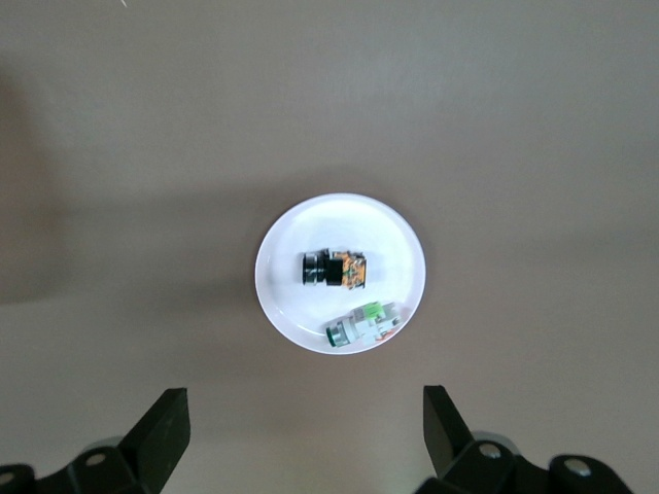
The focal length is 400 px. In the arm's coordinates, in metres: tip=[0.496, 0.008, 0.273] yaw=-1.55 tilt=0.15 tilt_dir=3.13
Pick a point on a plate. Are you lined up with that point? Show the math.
Plate: pixel (335, 221)
Going straight down, the gripper lands at: (319, 236)
Gap right in the image ≈ 0.016 m
Gap up in the image ≈ 0.016 m
Image right, in the arm's axes = (cos(yaw), sin(yaw)) = (cos(-1.55), sin(-1.55)) = (0.021, -1.000)
Image up, in the arm's axes = (-sin(yaw), cos(yaw)) = (1.000, 0.021)
Move = gap right * image right + gap up * image up = 0.016 * (0.021, -1.000) + 0.016 * (1.000, 0.021) = (0.016, -0.016) m
New position = tip + move = (0.496, 0.008) + (0.016, -0.016) = (0.512, -0.008) m
Distance to move = sqrt(0.016^2 + (-0.016)^2) = 0.023 m
Lined up (within 0.02 m)? 0.023 >= 0.02, so no
